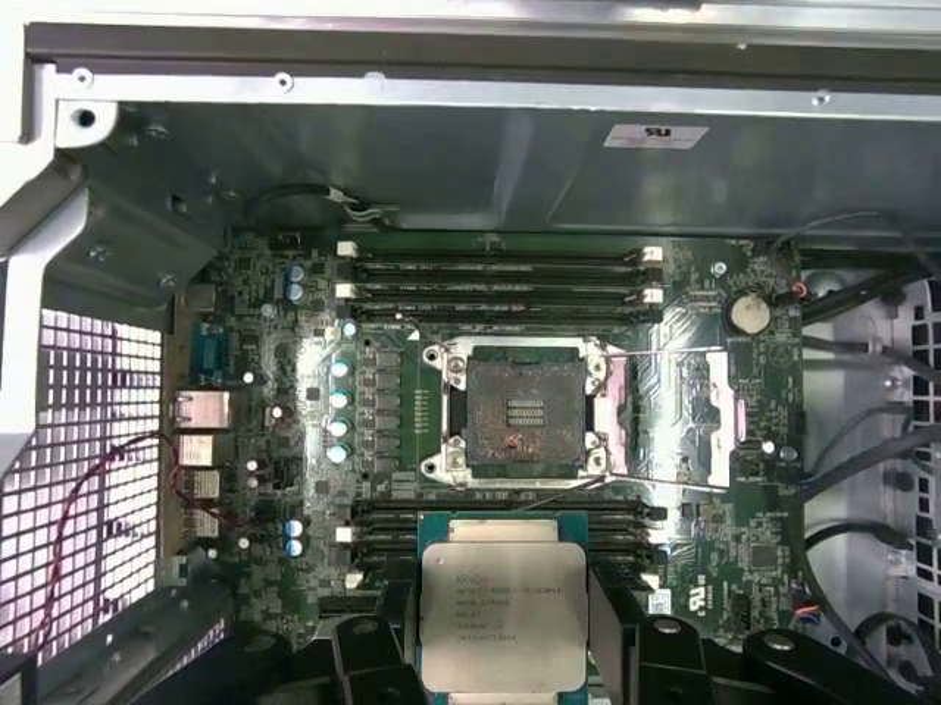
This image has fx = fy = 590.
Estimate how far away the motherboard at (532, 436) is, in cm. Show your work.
True size: about 30.1 cm
Edges: (178, 436), (800, 436)
Size in the image = 800 - 178 = 622 px
Distance from the camera = focal length * true size / size in the image = 590 * 30.1 / 622 = 28.6 cm
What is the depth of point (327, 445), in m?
0.29
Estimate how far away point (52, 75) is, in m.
0.14
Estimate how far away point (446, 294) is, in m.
0.29
